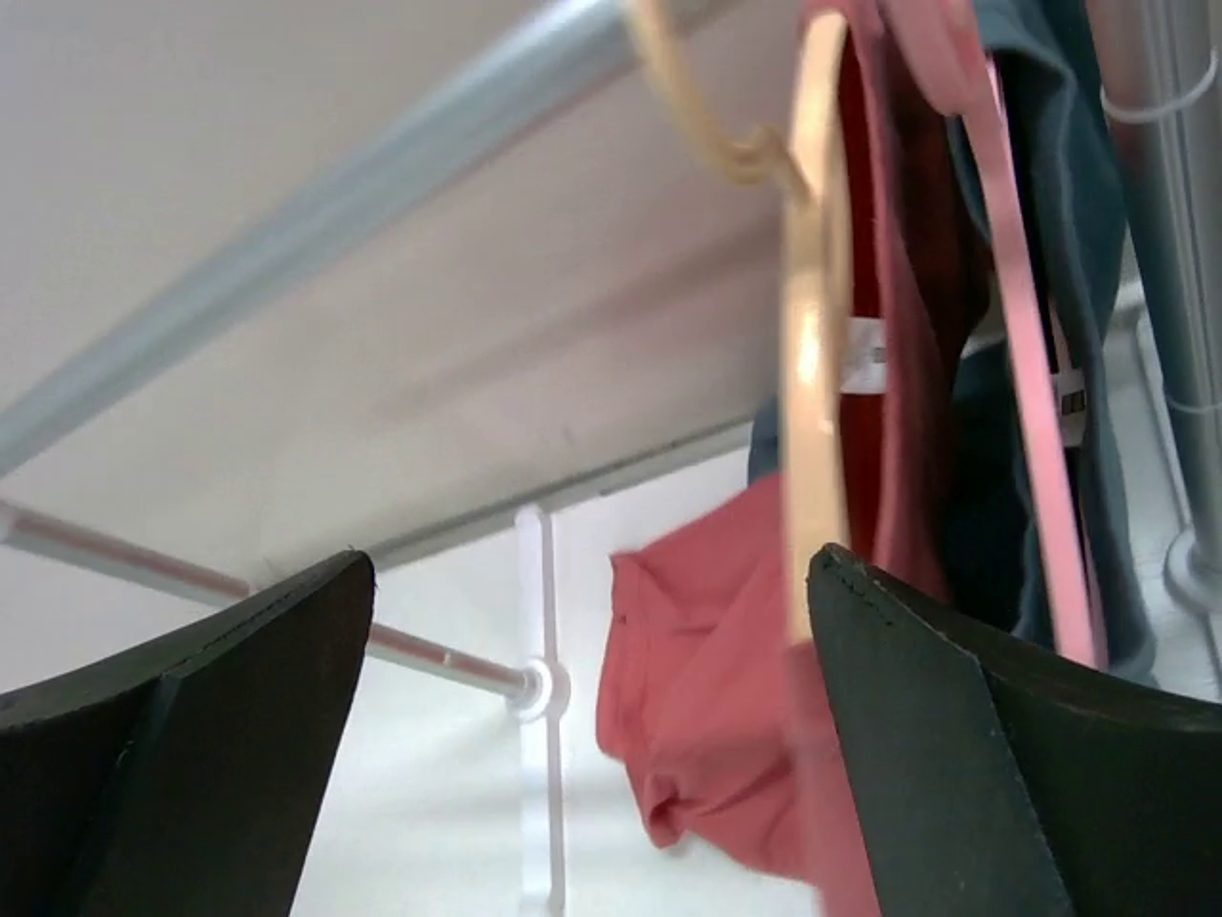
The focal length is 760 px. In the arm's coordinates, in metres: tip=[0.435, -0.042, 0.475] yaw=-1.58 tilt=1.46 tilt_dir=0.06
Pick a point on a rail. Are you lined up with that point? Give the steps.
Rail: pixel (384, 172)
Spot straight below the gripper: (1008, 815)
Gap right in the picture: about -0.031 m
Gap up in the picture: about 0.095 m
Picture right, in the arm's axes = (cos(yaw), sin(yaw)) = (cos(-1.58), sin(-1.58)) = (-0.009, -1.000)
Picture up, in the arm's axes = (-sin(yaw), cos(yaw)) = (1.000, -0.009)
Move = gap right * picture right + gap up * picture up = -0.031 * (-0.009, -1.000) + 0.095 * (1.000, -0.009) = (0.095, 0.030) m
Target = tip + move = (0.435, -0.042) + (0.095, 0.030) = (0.530, -0.012) m
Distance to move = sqrt(0.095^2 + 0.030^2) = 0.100 m
Lined up (within 0.02 m)? 0.100 >= 0.02, so no
